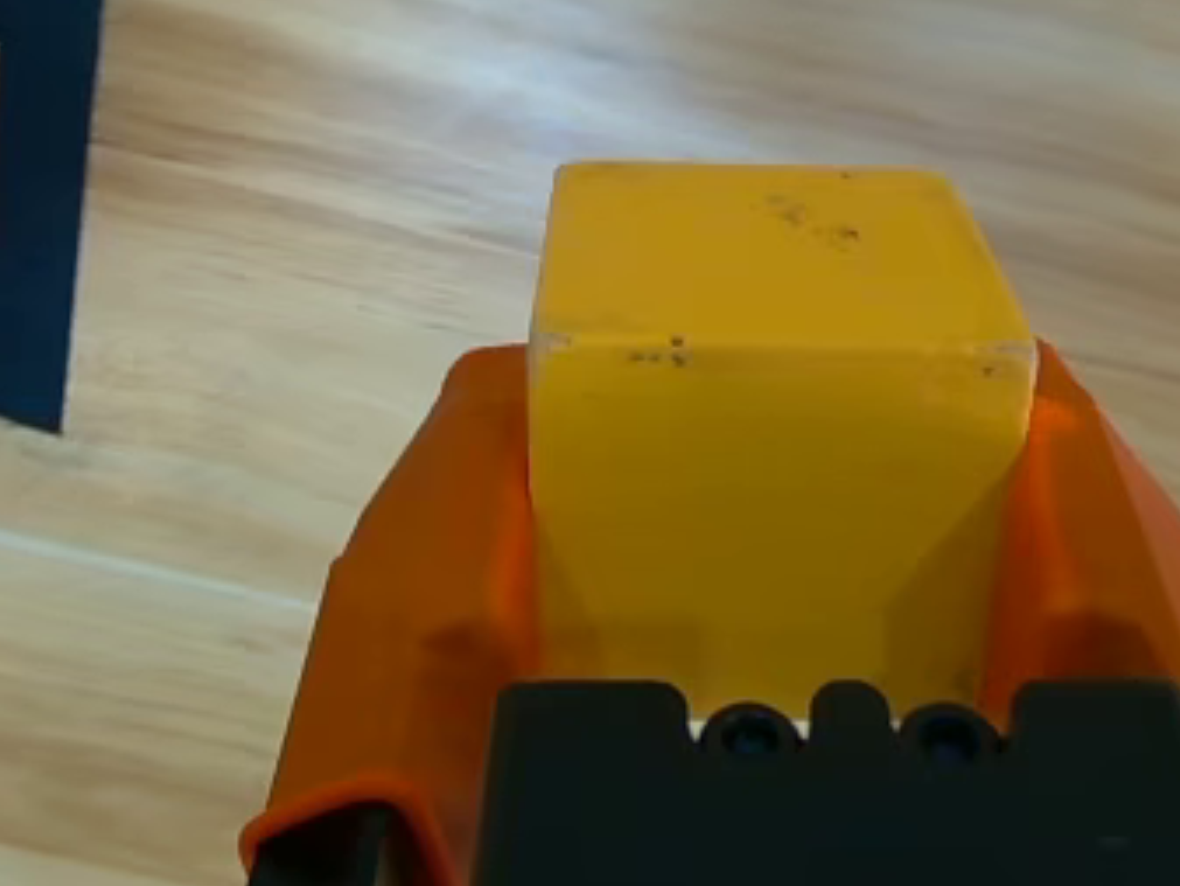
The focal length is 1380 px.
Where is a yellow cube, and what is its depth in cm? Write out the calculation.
Position in the image: (782, 355)
Endpoints: (530, 439), (1024, 439)
Span in pixels = 1024 - 530 = 494 px
True span ≈ 4.3 cm
Depth = focal length * true span / span in pixels = 1380 * 4.3 / 494 = 12.0 cm
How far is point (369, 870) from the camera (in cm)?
8.6
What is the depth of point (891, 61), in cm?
26.0
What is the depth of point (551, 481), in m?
0.120
